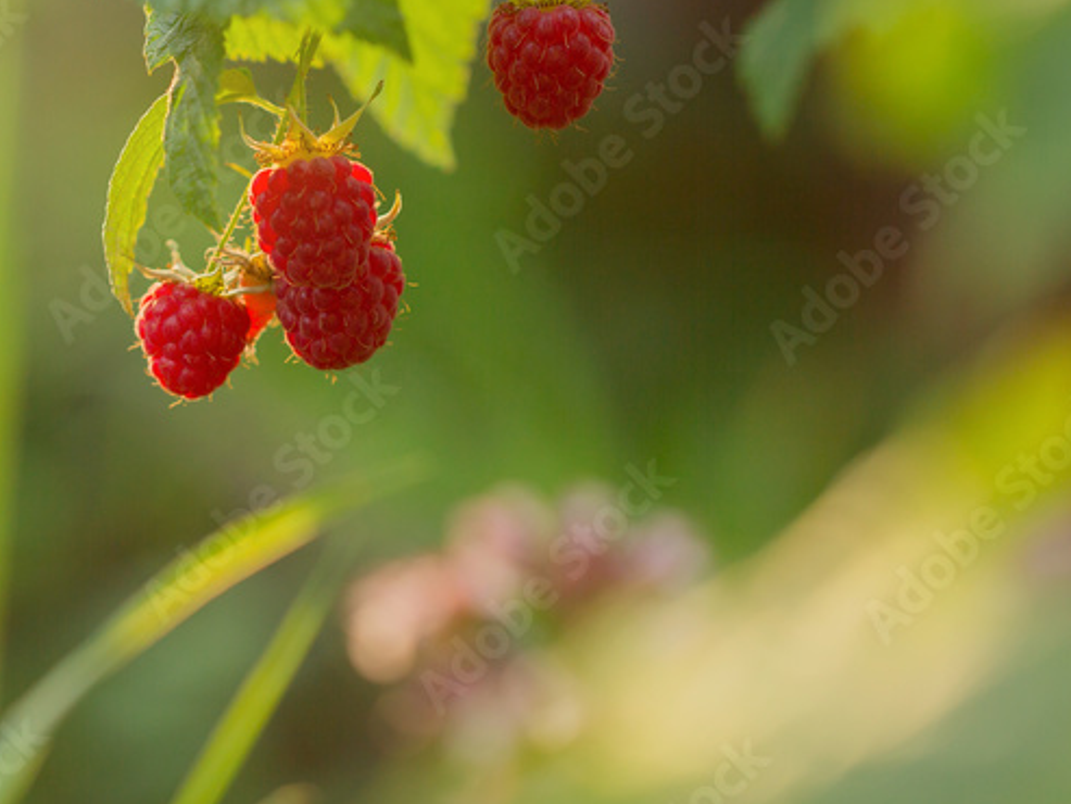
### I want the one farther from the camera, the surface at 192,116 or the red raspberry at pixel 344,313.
red raspberry at pixel 344,313

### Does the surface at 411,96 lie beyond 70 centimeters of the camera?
no

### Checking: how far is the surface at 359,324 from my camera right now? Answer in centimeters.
27.9

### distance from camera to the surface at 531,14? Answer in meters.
0.283

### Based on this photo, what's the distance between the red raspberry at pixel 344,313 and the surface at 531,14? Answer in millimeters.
50

